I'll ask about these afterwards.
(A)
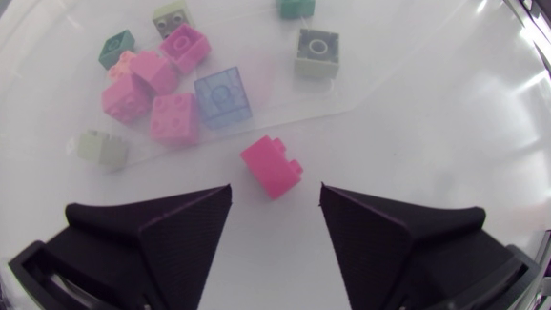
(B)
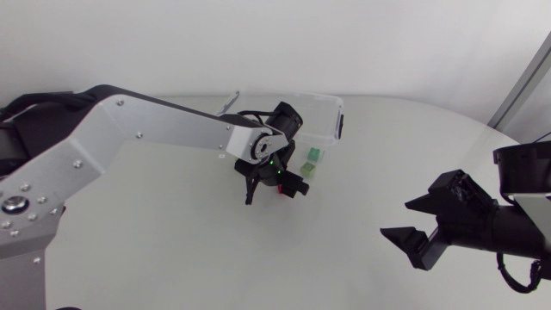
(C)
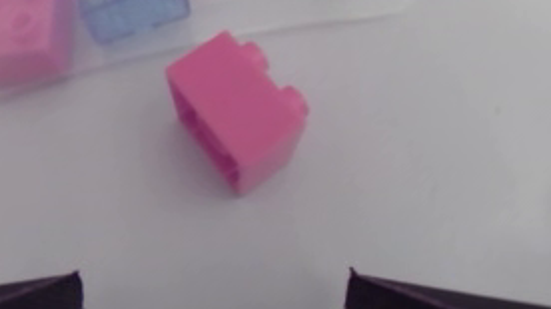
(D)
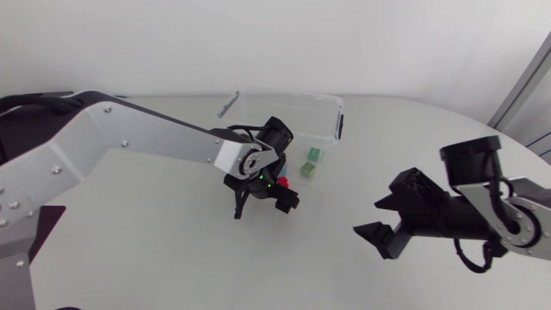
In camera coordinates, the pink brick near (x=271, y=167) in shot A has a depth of 114 mm.
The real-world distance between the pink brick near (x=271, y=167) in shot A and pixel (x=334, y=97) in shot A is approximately 80 mm.
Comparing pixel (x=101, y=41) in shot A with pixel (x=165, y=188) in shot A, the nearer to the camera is pixel (x=165, y=188) in shot A.
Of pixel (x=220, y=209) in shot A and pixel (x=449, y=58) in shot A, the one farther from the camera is pixel (x=449, y=58) in shot A.
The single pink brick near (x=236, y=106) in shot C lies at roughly 102 mm from the camera.
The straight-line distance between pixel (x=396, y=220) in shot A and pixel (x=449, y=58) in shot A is 230 mm.
